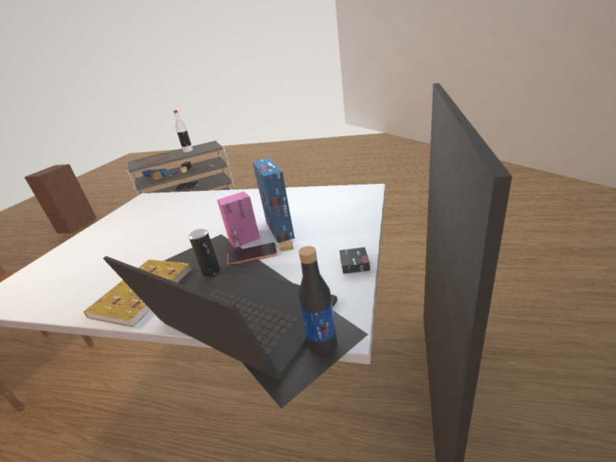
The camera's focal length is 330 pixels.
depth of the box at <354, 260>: 87.4 centimeters
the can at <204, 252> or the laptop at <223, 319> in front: The laptop
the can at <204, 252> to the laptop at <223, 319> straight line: 41.1 centimeters
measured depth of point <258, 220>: 122.2 centimeters
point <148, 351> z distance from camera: 175.1 centimeters
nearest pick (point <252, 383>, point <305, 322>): Point <305, 322>
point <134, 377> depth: 161.4 centimeters
